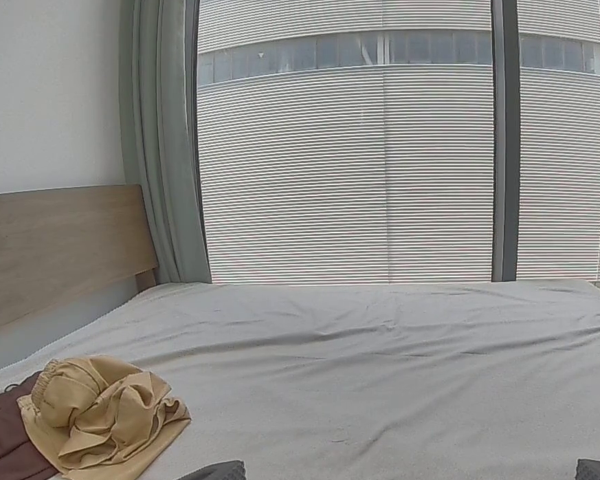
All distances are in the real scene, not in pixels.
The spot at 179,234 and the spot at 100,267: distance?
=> roughly 0.38 meters
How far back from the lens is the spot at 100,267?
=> It's about 1.43 meters away.
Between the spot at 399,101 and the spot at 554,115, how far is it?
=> Straight line: 0.67 meters.
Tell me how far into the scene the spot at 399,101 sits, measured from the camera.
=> It's roughly 1.47 meters from the lens.
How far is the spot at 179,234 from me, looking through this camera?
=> Estimated at 1.67 meters.
